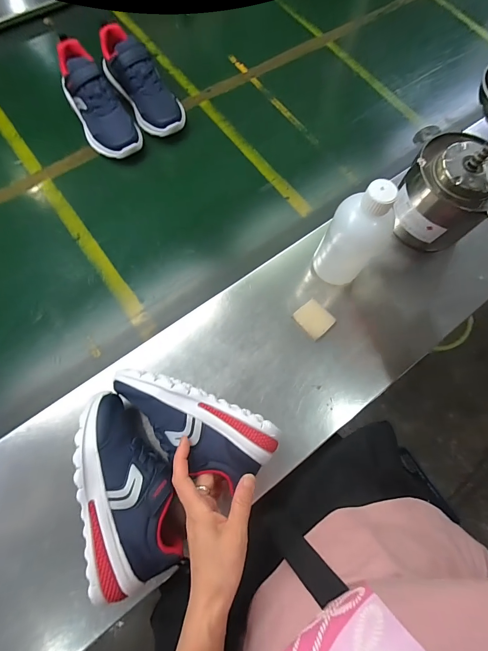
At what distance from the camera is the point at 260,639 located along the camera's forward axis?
0.324 meters

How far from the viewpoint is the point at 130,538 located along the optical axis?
341 millimetres

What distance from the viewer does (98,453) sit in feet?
1.156

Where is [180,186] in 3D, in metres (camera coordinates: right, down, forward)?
(-0.120, -0.261, 0.603)

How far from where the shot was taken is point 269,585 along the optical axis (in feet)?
1.174

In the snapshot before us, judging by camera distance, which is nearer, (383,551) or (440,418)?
(383,551)

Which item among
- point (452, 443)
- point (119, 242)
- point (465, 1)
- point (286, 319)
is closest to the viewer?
point (286, 319)

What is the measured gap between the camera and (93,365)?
1.595 feet

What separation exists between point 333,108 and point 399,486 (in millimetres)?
769

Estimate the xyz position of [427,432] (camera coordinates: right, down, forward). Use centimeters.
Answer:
(68.1, 39.8, 119.1)

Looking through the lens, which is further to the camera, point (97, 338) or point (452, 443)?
point (452, 443)

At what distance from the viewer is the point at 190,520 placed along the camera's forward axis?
326mm

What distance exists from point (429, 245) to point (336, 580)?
49.8 cm

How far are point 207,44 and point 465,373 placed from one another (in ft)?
4.833

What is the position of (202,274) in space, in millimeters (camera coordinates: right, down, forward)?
(-71, -87, 552)

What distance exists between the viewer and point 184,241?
0.572 meters

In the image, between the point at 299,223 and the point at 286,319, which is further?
the point at 299,223

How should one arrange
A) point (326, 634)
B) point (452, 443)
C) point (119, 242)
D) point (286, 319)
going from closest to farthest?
point (326, 634) < point (286, 319) < point (119, 242) < point (452, 443)

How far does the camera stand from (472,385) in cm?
130.3

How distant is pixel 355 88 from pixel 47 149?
0.677 m

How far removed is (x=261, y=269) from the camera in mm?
519

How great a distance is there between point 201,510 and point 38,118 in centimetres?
82.4

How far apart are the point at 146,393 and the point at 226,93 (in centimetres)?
65.0
